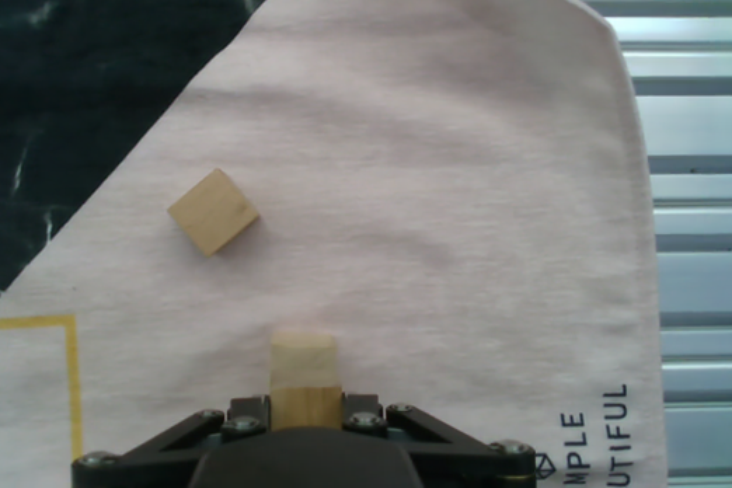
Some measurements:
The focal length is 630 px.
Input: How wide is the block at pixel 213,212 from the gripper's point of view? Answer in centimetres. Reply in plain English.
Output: Approximately 3.0 centimetres.
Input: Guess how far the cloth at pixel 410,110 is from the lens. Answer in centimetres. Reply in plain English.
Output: I'd say 31.6 centimetres.
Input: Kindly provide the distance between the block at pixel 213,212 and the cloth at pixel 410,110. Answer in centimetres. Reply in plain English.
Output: I'd say 11.1 centimetres.
